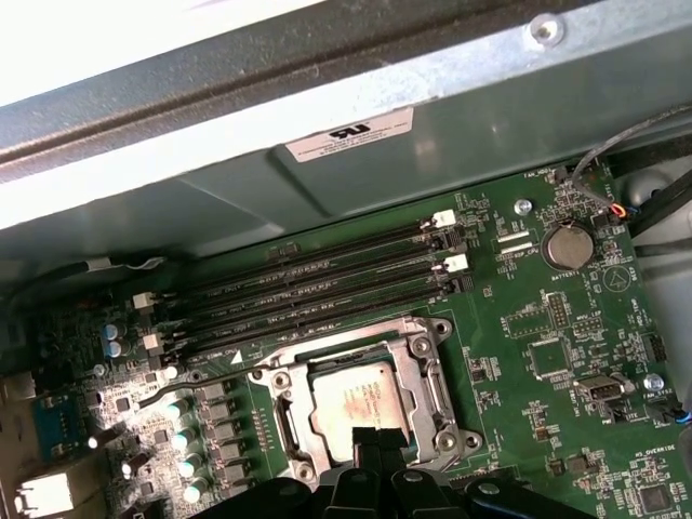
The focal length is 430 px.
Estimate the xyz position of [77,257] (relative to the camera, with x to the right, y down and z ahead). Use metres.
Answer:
(-0.106, -0.003, 0.168)

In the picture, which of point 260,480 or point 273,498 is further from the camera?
point 260,480

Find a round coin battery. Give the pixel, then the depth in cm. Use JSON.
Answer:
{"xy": [567, 244], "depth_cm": 19.6}

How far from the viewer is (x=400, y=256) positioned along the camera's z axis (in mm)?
207

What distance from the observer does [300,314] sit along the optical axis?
212mm

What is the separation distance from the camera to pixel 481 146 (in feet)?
0.48

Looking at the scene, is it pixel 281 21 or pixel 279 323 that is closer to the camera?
pixel 281 21

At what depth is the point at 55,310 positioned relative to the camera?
227 mm

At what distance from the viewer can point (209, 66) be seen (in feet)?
0.21

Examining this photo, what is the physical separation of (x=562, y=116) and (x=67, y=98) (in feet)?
0.44

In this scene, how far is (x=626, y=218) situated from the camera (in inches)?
7.35

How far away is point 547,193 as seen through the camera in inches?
8.02

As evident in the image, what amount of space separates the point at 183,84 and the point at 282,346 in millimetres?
164

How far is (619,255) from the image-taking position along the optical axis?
200 mm

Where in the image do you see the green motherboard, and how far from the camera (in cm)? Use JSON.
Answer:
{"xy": [541, 356], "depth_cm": 20.2}

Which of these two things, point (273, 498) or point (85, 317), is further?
point (85, 317)

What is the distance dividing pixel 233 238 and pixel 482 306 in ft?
0.41

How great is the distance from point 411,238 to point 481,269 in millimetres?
37

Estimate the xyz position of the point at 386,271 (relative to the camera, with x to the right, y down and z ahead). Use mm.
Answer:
(20, 3, 208)

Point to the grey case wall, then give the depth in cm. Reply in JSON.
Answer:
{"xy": [358, 173], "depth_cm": 13.9}
